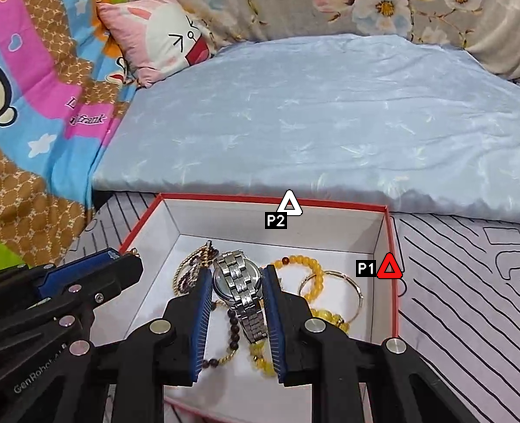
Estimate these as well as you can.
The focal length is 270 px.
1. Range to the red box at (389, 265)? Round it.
0.19 meters
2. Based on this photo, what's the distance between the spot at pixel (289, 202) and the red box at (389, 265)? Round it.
0.10 meters
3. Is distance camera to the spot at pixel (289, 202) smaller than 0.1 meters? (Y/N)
N
